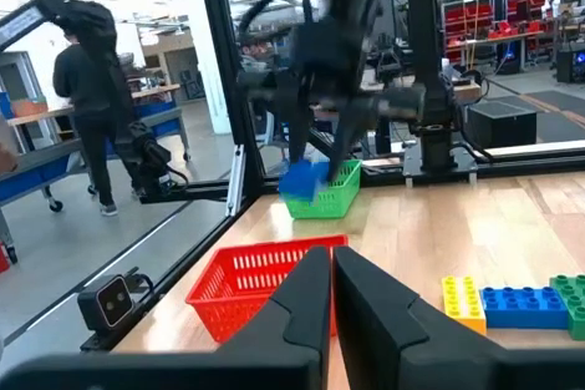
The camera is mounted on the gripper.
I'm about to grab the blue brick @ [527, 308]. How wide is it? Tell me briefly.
3.5 centimeters, roughly.
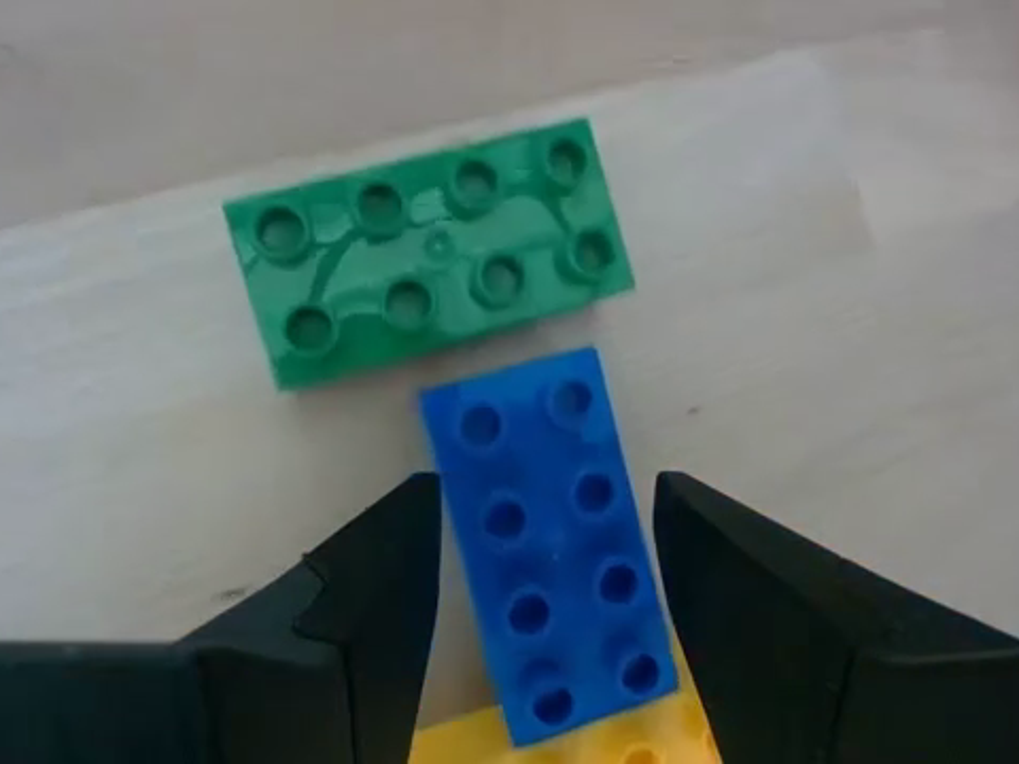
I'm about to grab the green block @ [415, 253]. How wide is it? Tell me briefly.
3.3 centimeters, roughly.
